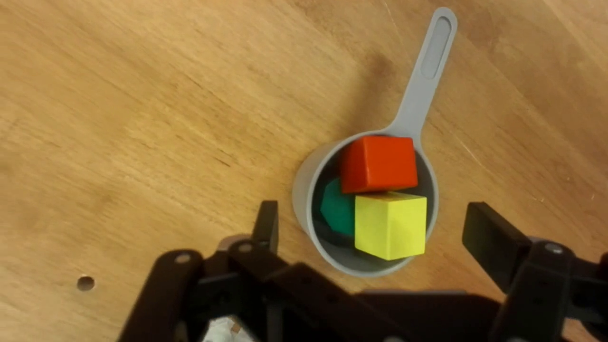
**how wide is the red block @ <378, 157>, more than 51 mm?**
No

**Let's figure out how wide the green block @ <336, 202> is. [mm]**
21

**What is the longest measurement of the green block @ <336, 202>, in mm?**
34

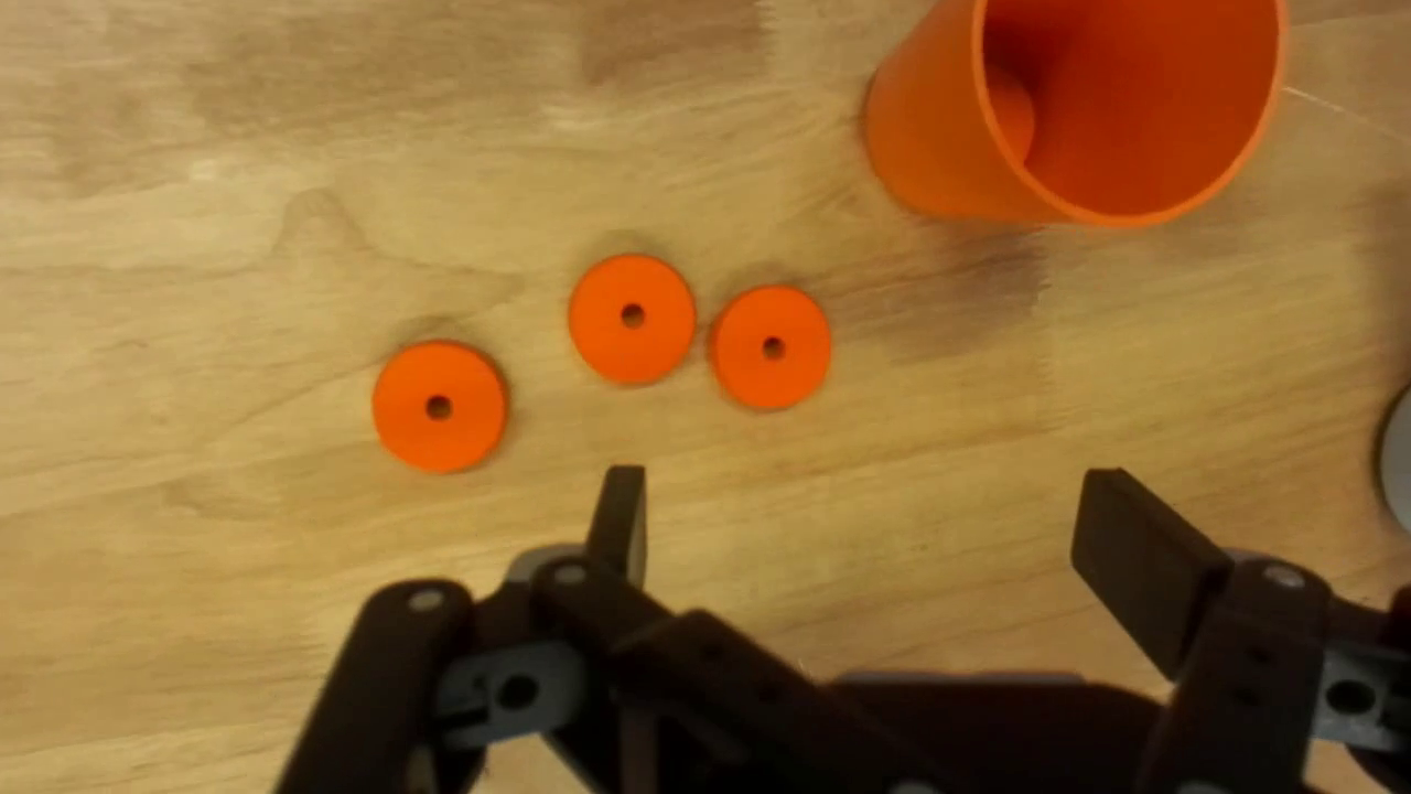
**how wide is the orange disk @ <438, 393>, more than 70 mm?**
No

